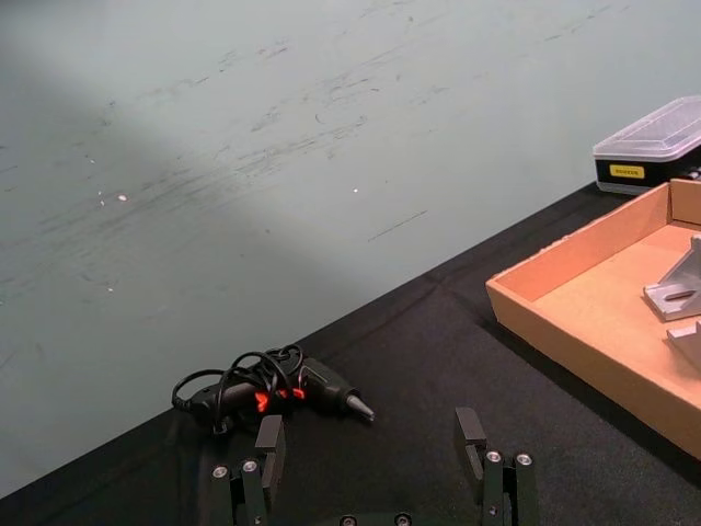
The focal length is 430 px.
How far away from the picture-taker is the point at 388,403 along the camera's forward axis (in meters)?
0.319

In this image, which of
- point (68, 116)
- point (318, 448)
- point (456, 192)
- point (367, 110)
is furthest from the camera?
point (456, 192)

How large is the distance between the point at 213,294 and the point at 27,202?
10.65 inches

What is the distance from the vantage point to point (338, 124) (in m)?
0.661

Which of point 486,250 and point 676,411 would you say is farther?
point 486,250

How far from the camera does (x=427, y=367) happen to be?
339 mm

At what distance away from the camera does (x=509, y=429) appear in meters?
0.264

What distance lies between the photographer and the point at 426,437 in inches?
11.01

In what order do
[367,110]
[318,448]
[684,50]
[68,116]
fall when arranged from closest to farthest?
[318,448]
[68,116]
[367,110]
[684,50]

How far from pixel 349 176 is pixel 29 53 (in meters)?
0.443

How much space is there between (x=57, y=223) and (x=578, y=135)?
87.4 cm

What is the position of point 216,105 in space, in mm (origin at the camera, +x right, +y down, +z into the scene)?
(-190, -211, 602)

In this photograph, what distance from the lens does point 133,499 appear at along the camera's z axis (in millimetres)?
323

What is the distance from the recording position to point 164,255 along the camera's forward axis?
0.633 m

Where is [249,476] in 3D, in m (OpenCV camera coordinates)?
(-0.032, 0.068, 0.132)

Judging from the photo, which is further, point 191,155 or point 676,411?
point 191,155

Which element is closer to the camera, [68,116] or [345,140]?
[68,116]

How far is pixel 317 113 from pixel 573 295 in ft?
1.479

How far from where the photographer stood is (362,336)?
1.331 ft

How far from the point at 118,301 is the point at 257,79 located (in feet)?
1.249

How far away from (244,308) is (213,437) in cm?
35.3

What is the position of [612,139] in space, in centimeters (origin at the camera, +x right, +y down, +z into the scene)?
(28.9, -13.0, 47.4)

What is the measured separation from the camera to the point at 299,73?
24.56 inches
